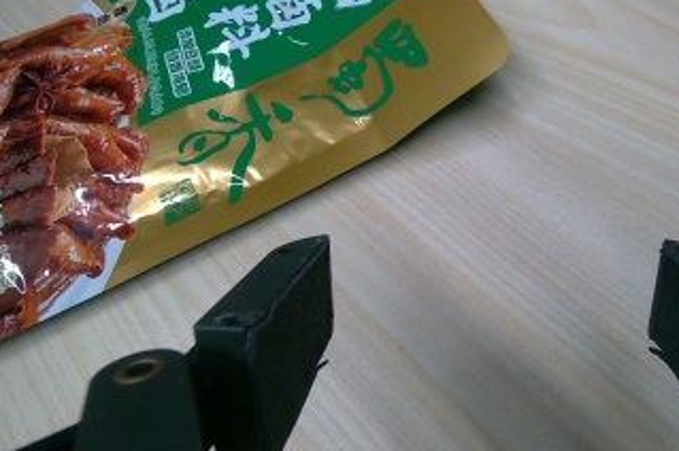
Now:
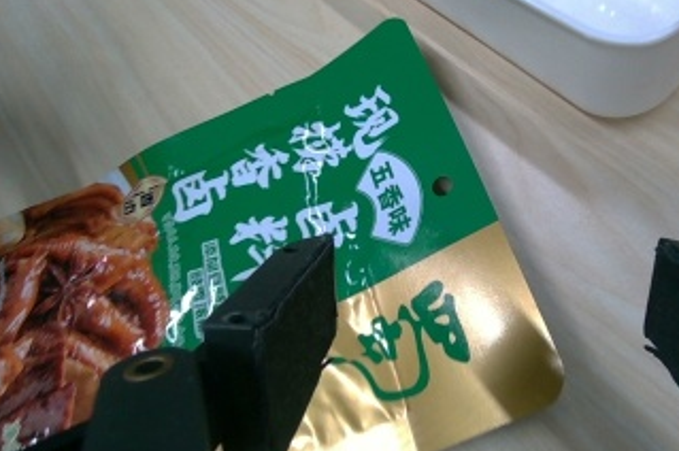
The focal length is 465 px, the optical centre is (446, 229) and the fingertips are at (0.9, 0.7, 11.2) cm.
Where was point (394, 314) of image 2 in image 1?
[359, 55]
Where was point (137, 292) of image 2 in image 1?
[114, 77]
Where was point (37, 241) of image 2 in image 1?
[9, 60]
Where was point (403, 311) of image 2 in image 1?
[367, 50]
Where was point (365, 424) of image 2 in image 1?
[337, 137]
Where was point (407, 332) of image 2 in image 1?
[371, 64]
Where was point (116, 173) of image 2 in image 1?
[87, 3]
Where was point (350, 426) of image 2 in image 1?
[326, 139]
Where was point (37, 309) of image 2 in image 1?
[13, 105]
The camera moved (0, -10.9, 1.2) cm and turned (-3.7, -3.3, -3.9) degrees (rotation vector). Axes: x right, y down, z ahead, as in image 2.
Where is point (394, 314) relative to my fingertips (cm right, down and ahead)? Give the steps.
In image 1: (359, 55)
Lens distortion: small
With the camera's turn undone = (359, 55) rotated by (3.7, 3.3, 3.9) degrees = (398, 17)
Disparity in y = 17 - 314 = -297 px
Pixels from centre = 17 - 229 = -212 px
Depth = (focal length · move down - pixels from centre · move ahead) / disparity = (465 · (-10.9) - (-212) · 1.2) / (-297) = (-5068.5 - (-254.4)) / (-297) = -4814.1 / (-297) = 16.2 cm
Right of the camera = (x - centre x) · depth / focal length = (394 - 446) · 16.2 / 465 = -1.8 cm
Down from the camera = (y - centre y) · depth / focal length = (314 - 229) · 16.2 / 465 = 3.0 cm
Offset = (right, down, depth) - fingertips = (-1.8, 3.0, 16.2) - (0.9, 0.7, 11.2) = (-2.7, 2.3, 5.0) cm
Between the fingers? no
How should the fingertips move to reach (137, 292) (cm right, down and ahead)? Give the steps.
In image 1: (114, 77)
Lens distortion: small
With the camera's turn undone = (114, 77) rotated by (3.7, 3.3, 3.9) degrees = (157, 28)
Disparity in y = 28 - 292 = -264 px
Pixels from centre = 28 - 229 = -201 px
Depth = (focal length · move down - pixels from centre · move ahead) / disparity = (465 · (-10.9) - (-201) · 1.2) / (-264) = (-5068.5 - (-241.2)) / (-264) = -4827.3 / (-264) = 18.3 cm
Right of the camera = (x - centre x) · depth / focal length = (137 - 446) · 18.3 / 465 = -12.2 cm
Down from the camera = (y - centre y) · depth / focal length = (292 - 229) · 18.3 / 465 = 2.5 cm
Offset = (right, down, depth) - fingertips = (-12.2, 2.5, 18.3) - (0.9, 0.7, 11.2) = (-13.1, 1.8, 7.1) cm
Between the fingers? no
